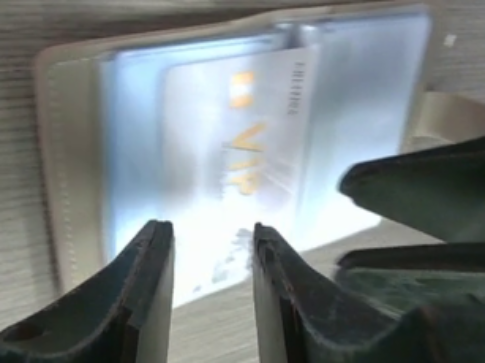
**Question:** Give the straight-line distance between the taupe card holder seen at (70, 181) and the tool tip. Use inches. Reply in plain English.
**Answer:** Around 1.7 inches to the taupe card holder seen at (70, 181).

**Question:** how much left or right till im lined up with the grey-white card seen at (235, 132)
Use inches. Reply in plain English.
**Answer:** 0.3 inches right to line up with the grey-white card seen at (235, 132).

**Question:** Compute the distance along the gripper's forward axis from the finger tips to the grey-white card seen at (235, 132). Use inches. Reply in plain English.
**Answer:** 1.2 inches ahead.

